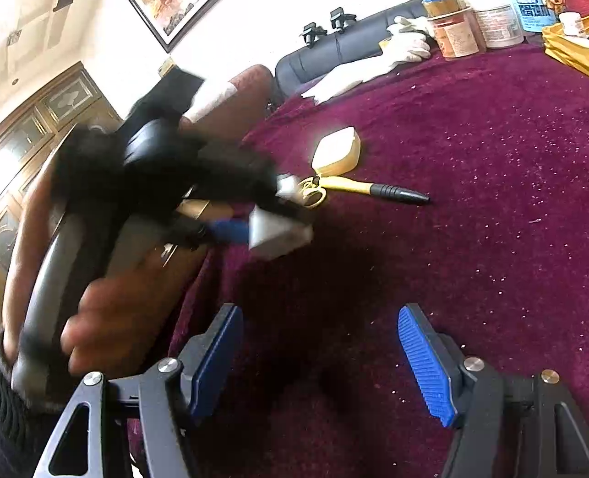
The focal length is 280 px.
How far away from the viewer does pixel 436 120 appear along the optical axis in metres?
0.243

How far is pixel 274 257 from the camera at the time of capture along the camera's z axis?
235mm

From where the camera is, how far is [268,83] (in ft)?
5.709

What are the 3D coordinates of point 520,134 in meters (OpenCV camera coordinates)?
(0.180, -0.085, 0.160)

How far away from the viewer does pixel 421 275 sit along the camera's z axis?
14.4 centimetres

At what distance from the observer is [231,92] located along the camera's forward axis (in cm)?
153.7

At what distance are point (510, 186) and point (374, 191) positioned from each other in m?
0.104

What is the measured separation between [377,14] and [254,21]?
866 mm

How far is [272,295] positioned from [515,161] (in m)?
0.206

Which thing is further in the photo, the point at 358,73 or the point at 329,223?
the point at 358,73

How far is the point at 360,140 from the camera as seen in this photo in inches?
11.13

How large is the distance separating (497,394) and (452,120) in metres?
0.259

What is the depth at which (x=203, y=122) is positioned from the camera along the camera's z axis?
4.604 feet

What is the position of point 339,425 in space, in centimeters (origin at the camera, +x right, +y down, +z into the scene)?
(1.9, 8.9, 11.2)

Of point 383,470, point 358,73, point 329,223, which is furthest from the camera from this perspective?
point 358,73

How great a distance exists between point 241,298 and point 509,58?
1.508 feet

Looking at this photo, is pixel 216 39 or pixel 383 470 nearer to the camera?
pixel 383 470

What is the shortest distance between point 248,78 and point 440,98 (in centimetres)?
170.8

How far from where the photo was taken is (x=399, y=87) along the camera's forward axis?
0.364 m

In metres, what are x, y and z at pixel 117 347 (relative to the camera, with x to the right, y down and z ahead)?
(-0.162, 0.098, 0.204)

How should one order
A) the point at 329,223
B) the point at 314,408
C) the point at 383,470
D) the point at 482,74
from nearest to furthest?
the point at 383,470
the point at 314,408
the point at 329,223
the point at 482,74

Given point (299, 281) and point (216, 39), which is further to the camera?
point (216, 39)

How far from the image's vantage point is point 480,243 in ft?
0.434
